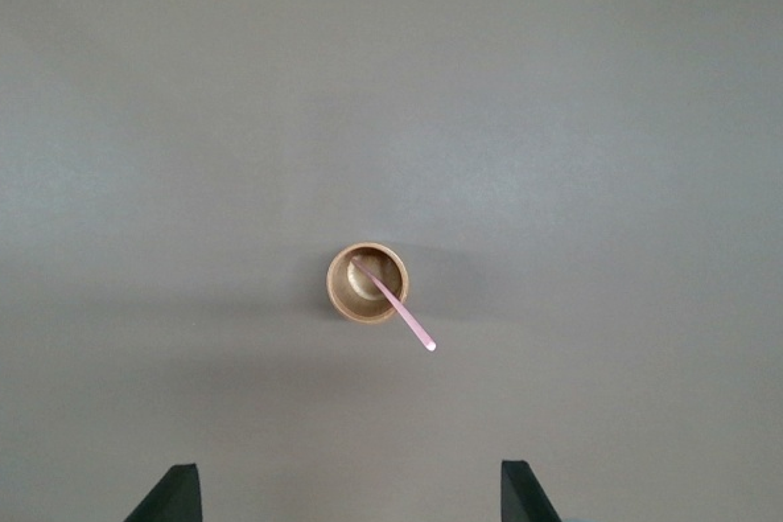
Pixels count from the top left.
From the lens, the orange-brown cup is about 60.6 centimetres away.
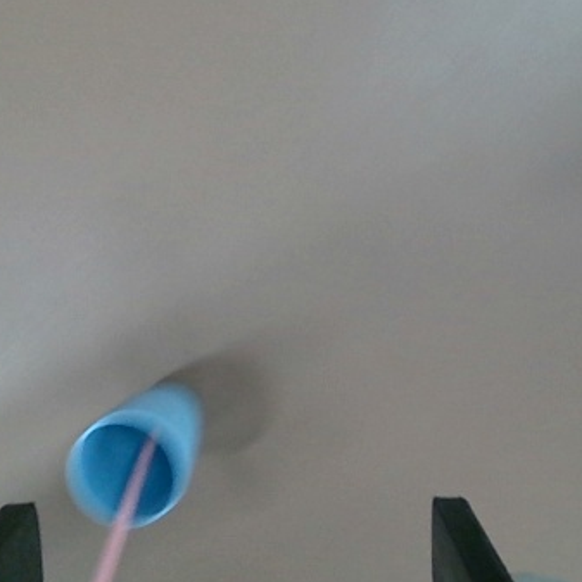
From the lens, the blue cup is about 48.6 centimetres away.
